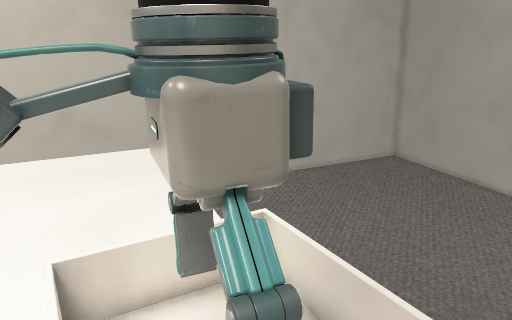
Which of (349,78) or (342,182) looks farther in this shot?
(349,78)

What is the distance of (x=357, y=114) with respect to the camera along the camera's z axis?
3405mm

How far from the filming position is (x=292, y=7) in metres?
2.948

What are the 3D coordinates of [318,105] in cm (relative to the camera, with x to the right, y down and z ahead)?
(50.1, -43.7, 323.9)

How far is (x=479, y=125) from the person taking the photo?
2.820 m

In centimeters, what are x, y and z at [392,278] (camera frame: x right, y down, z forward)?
(60.4, 52.4, 178.6)

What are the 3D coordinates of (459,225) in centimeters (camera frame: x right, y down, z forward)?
(114.7, 36.9, 227.5)

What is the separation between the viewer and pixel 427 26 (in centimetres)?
313.4

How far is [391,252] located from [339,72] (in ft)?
5.553

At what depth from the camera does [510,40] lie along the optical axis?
2.540 m

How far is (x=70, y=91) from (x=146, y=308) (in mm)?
366

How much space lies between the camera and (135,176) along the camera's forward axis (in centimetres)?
94.8

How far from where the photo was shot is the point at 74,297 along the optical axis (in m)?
0.422

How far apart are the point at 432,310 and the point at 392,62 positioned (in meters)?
2.361

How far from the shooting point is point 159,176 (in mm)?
944

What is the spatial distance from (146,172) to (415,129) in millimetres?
2911

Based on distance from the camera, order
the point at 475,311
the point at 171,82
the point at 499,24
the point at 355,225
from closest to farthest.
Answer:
the point at 171,82 < the point at 475,311 < the point at 355,225 < the point at 499,24

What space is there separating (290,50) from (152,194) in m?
2.416

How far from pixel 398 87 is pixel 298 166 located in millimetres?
1133

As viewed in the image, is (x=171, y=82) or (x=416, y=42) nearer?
(x=171, y=82)

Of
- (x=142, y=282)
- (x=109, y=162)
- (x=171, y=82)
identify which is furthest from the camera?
(x=109, y=162)

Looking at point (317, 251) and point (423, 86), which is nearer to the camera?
point (317, 251)

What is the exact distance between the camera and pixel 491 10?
263.1 centimetres
